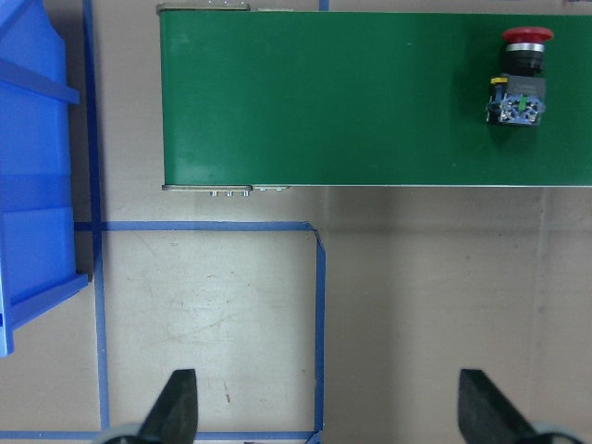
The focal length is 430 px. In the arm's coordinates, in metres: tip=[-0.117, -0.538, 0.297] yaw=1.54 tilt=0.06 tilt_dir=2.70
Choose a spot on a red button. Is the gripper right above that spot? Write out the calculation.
Red button: pixel (520, 78)
Spot straight below the gripper: (306, 259)
Error right in the image ≈ 0.184 m
Error up in the image ≈ 0.166 m
Image right, in the arm's axes = (cos(yaw), sin(yaw)) = (cos(1.54), sin(1.54)) = (0.031, 1.000)
Image up, in the arm's axes = (-sin(yaw), cos(yaw)) = (-1.000, 0.031)
Move = error right × image right + error up × image up = 0.184 × (0.031, 1.000) + 0.166 × (-1.000, 0.031) = (-0.160, 0.189) m
New position = tip + move = (-0.117, -0.538) + (-0.160, 0.189) = (-0.277, -0.349) m
Length of the move = √((-0.160)² + 0.189²) = 0.248 m
Lined up (within 0.02 m)? 0.248 ≥ 0.02, so no
